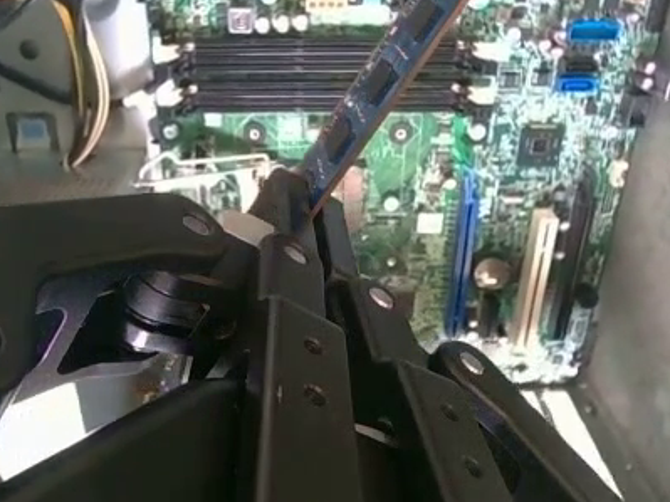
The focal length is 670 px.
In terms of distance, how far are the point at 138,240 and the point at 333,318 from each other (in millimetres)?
38

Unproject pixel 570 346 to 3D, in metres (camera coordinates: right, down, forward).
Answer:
(0.140, 0.057, 0.414)

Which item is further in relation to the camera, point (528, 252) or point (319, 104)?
point (528, 252)

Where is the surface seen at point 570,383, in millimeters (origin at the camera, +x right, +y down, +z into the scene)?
(145, 82, 427)

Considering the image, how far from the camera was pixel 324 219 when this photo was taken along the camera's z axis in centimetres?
14.8

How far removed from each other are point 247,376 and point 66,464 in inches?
1.13

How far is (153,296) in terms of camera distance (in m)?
0.105

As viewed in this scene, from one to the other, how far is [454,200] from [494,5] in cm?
10.1

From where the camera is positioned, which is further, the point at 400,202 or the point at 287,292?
the point at 400,202

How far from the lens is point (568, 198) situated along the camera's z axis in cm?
36.6

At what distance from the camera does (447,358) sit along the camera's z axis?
0.380ft

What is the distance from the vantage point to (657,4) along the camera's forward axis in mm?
316

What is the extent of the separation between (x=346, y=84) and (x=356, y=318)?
0.745ft

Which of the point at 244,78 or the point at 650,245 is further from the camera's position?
the point at 650,245

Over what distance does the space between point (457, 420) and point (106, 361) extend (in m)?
0.053

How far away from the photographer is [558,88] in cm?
33.1

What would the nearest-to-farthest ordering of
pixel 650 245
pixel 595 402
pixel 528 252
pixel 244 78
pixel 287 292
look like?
pixel 287 292
pixel 244 78
pixel 650 245
pixel 528 252
pixel 595 402

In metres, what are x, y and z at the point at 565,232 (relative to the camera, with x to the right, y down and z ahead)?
(0.123, -0.010, 0.369)

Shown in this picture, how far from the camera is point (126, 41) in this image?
0.322 metres

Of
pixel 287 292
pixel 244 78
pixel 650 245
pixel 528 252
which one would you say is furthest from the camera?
pixel 528 252

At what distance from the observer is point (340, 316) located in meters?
0.121

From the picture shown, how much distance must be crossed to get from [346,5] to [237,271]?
0.726 ft

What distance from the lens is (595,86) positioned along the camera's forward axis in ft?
1.089
